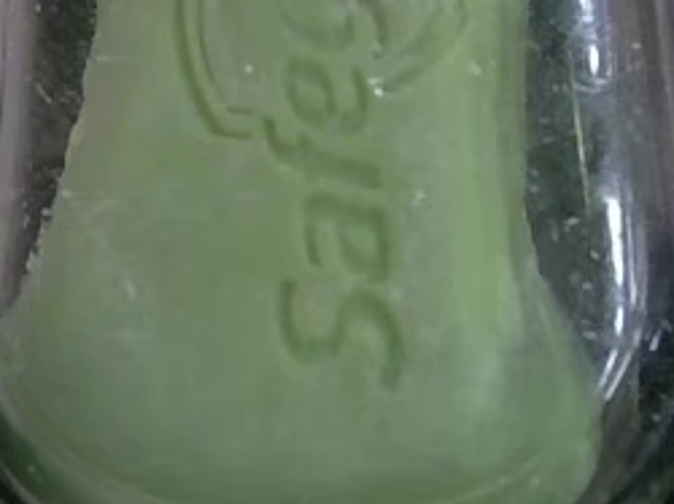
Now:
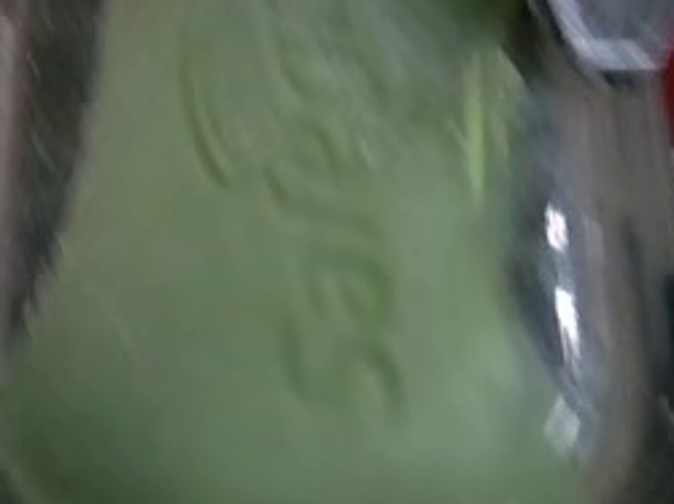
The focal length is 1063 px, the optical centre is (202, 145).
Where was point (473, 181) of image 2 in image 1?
moved
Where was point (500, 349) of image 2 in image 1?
moved
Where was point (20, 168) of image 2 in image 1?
moved
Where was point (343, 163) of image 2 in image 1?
moved
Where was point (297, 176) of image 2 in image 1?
moved
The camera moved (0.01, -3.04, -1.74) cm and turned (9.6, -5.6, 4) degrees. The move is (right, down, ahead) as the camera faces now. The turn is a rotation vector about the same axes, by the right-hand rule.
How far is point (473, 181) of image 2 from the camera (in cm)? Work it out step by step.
Match in image 1: it moved, so can't triangulate
Depth by eye ~ 7.8 cm
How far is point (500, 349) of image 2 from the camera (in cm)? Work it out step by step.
Match in image 1: it moved, so can't triangulate
Depth by eye ~ 7.6 cm
